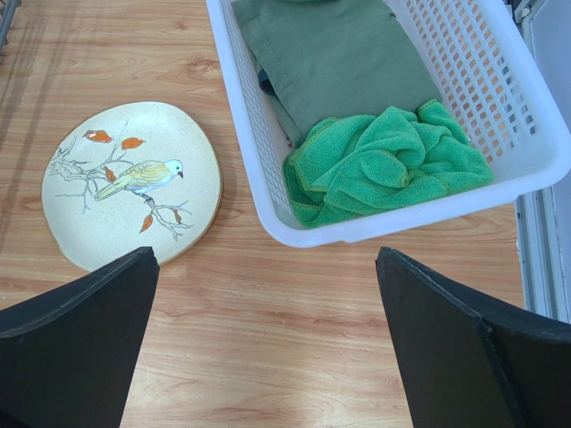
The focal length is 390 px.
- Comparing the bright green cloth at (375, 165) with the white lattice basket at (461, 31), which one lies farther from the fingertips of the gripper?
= white lattice basket
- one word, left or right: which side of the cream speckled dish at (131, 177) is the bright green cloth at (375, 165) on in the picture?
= right
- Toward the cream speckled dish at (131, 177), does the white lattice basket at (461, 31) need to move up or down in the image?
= down
